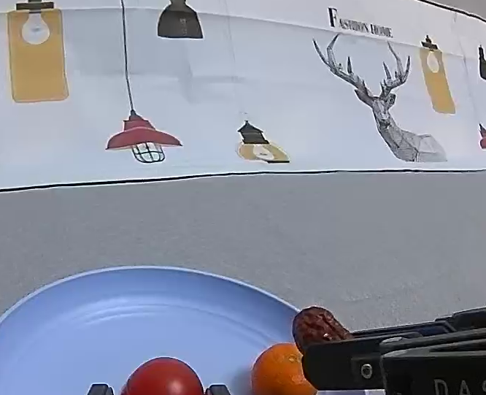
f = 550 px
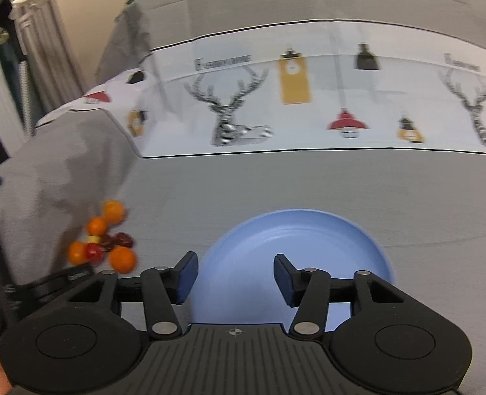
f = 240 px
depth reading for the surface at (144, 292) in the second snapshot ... 7.4 centimetres
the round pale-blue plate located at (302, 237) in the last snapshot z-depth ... 27.1 centimetres
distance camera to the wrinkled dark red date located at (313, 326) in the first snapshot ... 21.8 centimetres
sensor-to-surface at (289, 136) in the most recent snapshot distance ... 44.6 centimetres
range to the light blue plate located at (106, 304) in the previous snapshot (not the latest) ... 30.7 centimetres
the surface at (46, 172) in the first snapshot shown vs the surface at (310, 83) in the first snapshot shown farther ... The surface at (310, 83) in the first snapshot shown
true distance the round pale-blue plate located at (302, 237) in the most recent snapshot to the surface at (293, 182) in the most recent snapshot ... 11.1 centimetres
